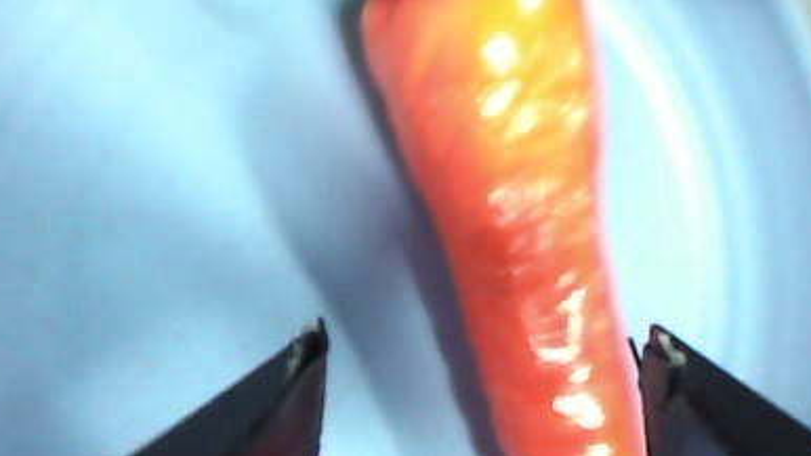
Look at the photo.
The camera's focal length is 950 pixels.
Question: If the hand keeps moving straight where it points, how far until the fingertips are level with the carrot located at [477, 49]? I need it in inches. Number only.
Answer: 2.6

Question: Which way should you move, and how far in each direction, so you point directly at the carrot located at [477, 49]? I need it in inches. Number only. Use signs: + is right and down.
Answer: -0.1, -1.1

